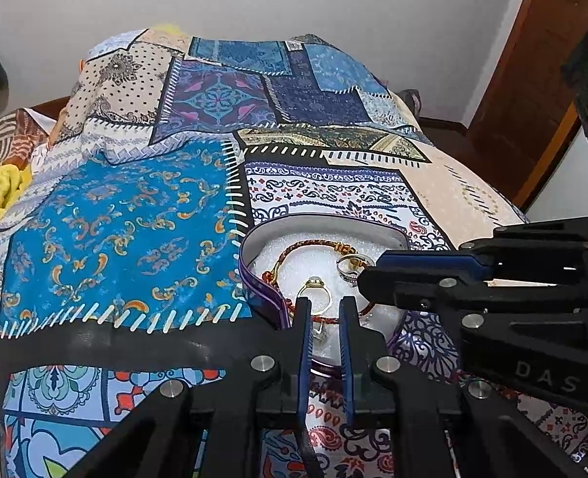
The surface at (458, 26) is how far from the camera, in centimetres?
It's 128 centimetres away.
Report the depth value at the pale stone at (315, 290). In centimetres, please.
16 centimetres or so.
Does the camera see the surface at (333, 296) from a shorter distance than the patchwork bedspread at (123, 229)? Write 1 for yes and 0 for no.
1
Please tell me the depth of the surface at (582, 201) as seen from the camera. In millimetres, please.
709 millimetres or so.
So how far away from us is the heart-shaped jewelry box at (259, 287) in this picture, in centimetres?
It's roughly 15 centimetres from the lens.
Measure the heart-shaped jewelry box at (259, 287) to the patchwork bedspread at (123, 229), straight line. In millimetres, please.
Best guess: 119 millimetres.
